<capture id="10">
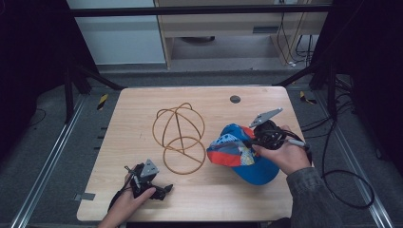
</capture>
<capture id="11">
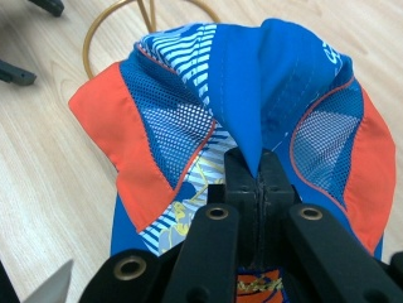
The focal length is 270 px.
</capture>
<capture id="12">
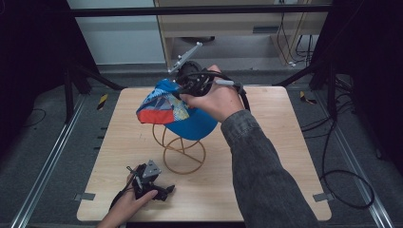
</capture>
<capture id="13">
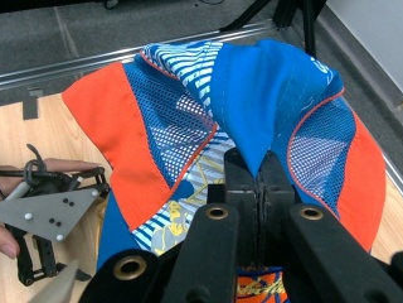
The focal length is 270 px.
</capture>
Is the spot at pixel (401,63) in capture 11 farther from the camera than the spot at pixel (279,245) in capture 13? Yes.
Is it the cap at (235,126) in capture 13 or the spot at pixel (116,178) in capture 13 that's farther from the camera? spot at pixel (116,178) in capture 13
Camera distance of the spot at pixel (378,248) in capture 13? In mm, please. 399
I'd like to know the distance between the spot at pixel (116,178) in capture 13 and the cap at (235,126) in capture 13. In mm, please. 77
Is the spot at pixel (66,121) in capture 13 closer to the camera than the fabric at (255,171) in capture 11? No.
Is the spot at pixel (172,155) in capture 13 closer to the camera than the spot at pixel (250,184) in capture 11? No.
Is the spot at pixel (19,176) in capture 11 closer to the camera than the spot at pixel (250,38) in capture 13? Yes.
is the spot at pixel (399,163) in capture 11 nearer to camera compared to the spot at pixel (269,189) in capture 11 No.
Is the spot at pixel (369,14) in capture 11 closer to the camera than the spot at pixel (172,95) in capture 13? No.
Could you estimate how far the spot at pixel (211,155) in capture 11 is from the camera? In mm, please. 127
